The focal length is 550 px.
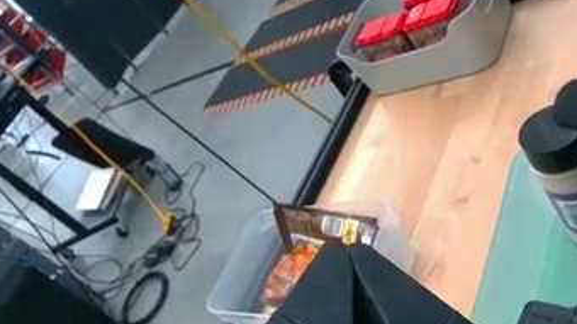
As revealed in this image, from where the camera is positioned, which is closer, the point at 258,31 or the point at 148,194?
the point at 148,194

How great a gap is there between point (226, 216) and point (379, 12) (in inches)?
74.66

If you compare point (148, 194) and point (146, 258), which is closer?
point (146, 258)

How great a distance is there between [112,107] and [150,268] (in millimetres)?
2752

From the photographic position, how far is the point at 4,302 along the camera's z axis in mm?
2244

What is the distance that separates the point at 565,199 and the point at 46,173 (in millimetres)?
4134

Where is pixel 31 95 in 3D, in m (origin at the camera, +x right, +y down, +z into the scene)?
(-1.413, -0.362, 3.027)

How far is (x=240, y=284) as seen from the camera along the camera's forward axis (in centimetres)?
57.5

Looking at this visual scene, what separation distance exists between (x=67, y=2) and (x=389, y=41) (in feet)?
16.556

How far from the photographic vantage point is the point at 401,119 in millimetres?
679

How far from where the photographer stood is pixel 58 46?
4999 millimetres

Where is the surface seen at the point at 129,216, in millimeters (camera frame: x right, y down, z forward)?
(-948, 327, 3284)

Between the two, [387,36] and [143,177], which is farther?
[143,177]

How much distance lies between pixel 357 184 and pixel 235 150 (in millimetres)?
2383

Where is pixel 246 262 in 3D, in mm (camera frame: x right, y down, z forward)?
(-44, 108, 588)

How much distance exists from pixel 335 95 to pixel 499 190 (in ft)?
7.268

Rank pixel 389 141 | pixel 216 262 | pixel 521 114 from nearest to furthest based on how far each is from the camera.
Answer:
pixel 521 114 < pixel 389 141 < pixel 216 262

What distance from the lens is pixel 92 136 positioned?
3.314m

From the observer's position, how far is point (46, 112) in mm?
3173

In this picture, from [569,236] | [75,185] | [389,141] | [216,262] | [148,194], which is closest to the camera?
[569,236]

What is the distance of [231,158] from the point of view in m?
2.945

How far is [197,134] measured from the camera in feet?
11.363

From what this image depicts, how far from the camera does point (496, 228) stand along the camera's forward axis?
1.562 feet
